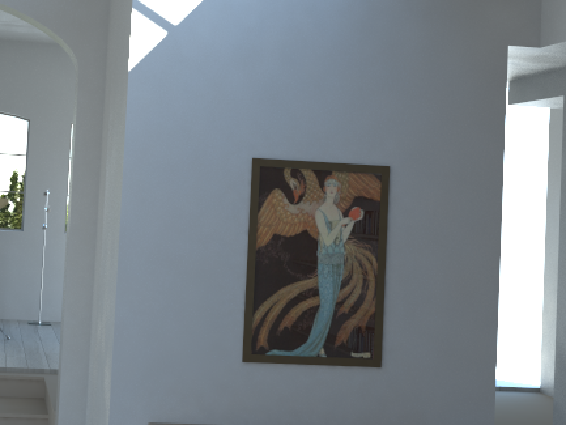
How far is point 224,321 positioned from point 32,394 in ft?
10.3

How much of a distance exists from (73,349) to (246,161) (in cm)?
188

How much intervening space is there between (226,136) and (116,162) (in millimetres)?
634

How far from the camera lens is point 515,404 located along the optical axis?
9.04 m

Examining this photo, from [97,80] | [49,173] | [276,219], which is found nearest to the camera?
[276,219]

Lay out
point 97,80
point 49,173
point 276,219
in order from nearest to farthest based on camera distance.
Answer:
1. point 276,219
2. point 97,80
3. point 49,173

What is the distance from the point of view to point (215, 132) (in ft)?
19.6

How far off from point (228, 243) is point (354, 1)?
1442 millimetres

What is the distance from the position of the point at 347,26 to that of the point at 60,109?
6.53 metres

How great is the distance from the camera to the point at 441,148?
20.6 feet

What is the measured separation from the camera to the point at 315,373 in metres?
6.13

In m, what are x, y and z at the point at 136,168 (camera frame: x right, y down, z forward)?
(-0.74, -0.23, 5.88)

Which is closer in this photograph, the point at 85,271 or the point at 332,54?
the point at 332,54

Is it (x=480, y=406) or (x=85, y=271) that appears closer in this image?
(x=480, y=406)

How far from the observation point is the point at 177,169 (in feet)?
19.5

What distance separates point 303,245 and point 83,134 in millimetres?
1768

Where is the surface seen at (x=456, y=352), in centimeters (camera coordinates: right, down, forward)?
(90, 73, 632)

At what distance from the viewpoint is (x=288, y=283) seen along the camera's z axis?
6.09m

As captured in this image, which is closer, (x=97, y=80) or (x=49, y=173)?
(x=97, y=80)

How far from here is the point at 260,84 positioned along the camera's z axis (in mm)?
6036

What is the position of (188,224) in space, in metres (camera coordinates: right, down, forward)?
(-0.48, 0.06, 5.96)

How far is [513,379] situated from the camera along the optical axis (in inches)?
400

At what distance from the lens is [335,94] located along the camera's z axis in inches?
242
